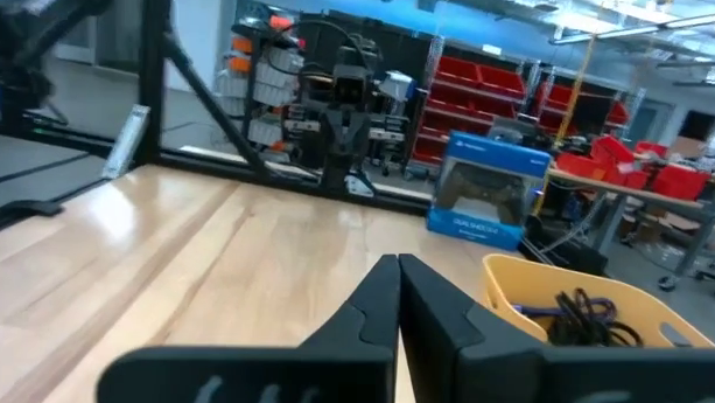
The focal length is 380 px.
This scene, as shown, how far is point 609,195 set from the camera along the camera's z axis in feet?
10.89

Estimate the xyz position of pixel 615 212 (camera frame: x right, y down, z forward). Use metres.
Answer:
(2.135, 0.088, 3.098)

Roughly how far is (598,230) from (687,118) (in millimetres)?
2452

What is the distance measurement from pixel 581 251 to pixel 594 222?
0.98 m

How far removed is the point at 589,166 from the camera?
2.56 meters

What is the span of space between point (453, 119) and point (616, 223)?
1773 millimetres

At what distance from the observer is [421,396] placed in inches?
3.13

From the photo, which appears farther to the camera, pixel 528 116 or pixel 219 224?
pixel 528 116

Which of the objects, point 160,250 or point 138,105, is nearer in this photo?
point 160,250

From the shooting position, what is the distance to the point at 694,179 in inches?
98.01

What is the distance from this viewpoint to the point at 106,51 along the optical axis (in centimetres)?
454.2

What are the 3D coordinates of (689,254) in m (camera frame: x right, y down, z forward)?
(2.793, 0.442, 3.132)

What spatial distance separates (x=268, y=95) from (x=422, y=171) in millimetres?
2065

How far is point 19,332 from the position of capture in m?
0.29

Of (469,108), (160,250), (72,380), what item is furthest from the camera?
(469,108)

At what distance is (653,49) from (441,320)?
18.658 ft

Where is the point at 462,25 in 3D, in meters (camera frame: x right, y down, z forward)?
(1.173, -1.965, 4.216)

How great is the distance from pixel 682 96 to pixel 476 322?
5.87 metres

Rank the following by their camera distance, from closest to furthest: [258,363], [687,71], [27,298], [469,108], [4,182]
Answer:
[258,363] → [27,298] → [4,182] → [469,108] → [687,71]

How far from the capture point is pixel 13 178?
541mm

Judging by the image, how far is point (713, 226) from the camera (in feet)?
9.83

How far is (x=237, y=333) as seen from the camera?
341 millimetres

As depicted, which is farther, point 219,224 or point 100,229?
point 219,224
